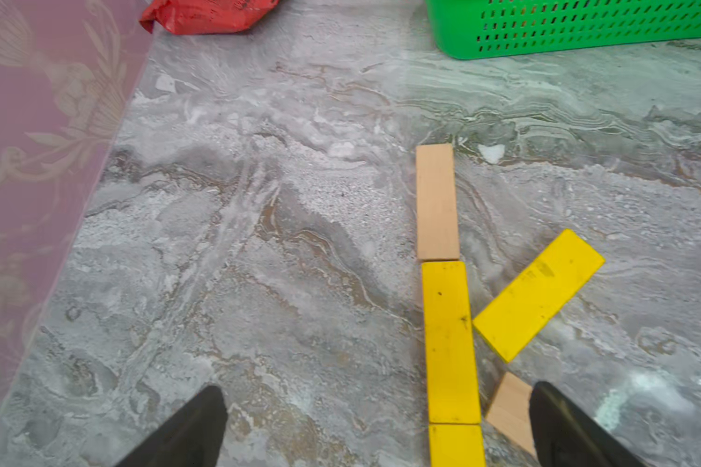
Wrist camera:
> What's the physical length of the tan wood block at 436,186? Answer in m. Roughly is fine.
approximately 0.09m
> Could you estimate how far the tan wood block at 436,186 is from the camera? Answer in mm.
approximately 239mm
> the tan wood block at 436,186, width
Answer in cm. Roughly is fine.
approximately 3cm
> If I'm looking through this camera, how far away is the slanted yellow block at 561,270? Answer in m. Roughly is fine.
approximately 0.20m
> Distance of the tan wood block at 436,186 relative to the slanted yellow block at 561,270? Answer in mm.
approximately 98mm
